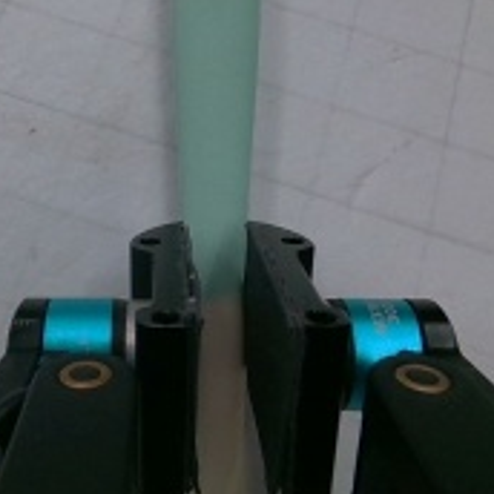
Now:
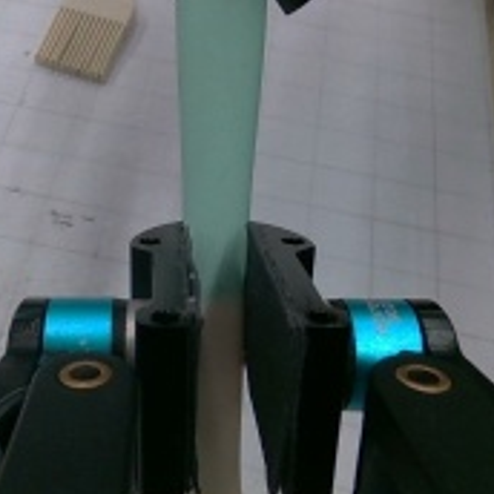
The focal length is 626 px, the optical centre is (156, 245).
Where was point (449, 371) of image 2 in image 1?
on the gripper
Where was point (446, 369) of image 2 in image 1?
on the gripper
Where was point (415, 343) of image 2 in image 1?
on the gripper
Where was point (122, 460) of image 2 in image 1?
on the gripper
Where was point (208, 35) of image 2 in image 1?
moved
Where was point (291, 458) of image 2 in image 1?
on the gripper
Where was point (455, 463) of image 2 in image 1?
on the gripper
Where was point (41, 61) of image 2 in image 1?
out of view
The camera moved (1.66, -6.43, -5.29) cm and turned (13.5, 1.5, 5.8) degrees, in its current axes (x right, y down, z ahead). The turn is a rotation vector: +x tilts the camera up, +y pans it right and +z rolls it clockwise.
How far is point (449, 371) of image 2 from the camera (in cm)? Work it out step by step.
Same point in image 1: it moves with the camera, so can't triangulate
Depth ≈ 6.9 cm
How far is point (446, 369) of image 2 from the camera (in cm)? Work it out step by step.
Same point in image 1: it moves with the camera, so can't triangulate
Depth ≈ 6.9 cm
